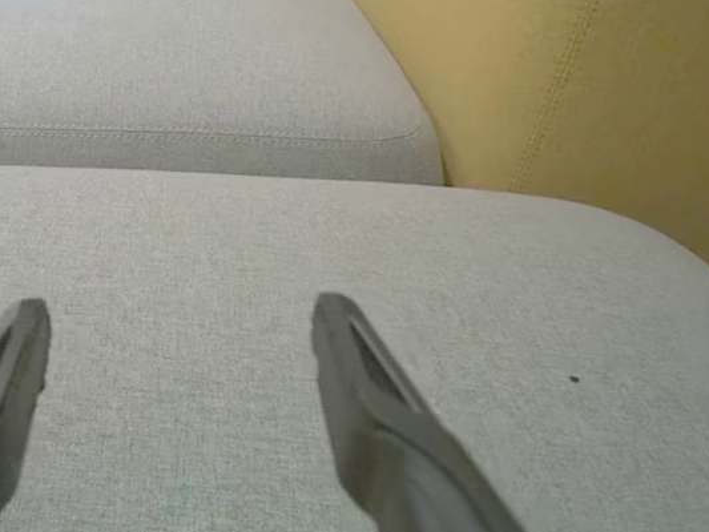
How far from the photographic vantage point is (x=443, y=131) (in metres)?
0.703

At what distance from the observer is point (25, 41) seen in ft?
1.932

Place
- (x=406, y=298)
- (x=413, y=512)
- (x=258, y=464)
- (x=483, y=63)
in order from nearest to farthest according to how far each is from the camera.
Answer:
(x=413, y=512), (x=258, y=464), (x=406, y=298), (x=483, y=63)

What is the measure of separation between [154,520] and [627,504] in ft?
0.587

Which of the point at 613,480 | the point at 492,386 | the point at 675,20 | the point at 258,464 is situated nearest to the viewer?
the point at 258,464

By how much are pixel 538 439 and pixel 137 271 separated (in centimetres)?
19.2

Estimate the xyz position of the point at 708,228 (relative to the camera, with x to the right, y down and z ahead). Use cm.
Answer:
(30.0, -3.3, 66.9)

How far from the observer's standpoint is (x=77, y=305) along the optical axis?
0.285 meters

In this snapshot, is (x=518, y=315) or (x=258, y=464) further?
(x=518, y=315)

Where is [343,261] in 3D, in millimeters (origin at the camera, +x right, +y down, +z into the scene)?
(-7, -3, 367)

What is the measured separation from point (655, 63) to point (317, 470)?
1.482ft

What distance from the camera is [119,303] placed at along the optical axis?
292 mm

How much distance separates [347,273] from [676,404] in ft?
0.511

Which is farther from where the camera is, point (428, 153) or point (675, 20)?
point (428, 153)

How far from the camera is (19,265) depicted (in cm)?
29.8

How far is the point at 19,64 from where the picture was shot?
556 millimetres

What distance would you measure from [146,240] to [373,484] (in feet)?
0.931

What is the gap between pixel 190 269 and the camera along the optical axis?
0.328 metres

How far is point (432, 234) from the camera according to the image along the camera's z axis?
1.360 ft

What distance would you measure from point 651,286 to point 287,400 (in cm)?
24.7

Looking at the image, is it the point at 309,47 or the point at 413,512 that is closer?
the point at 413,512

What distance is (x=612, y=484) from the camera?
0.286 meters

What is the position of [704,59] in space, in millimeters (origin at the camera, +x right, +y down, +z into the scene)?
(252, -154, 564)
